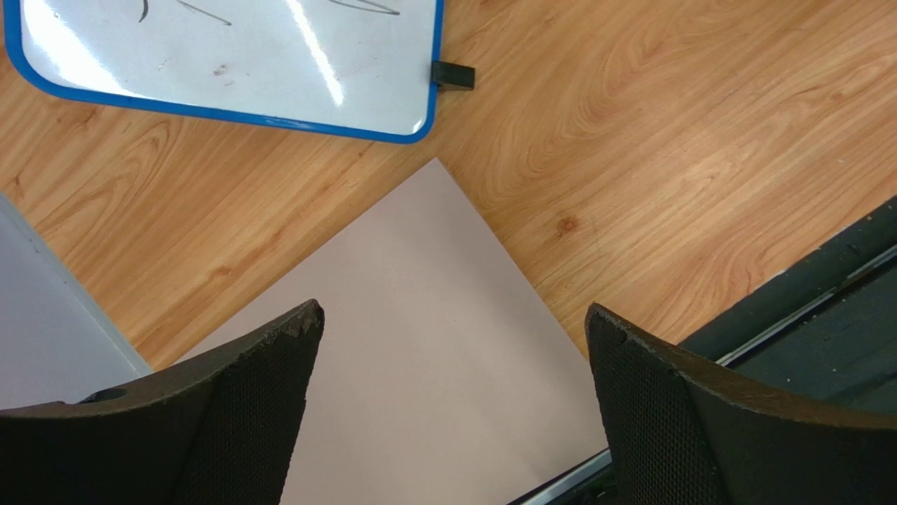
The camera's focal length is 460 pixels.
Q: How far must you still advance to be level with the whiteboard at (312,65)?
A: Approximately 0.170 m
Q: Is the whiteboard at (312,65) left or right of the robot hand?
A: Left
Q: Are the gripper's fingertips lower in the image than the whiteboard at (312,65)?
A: Yes
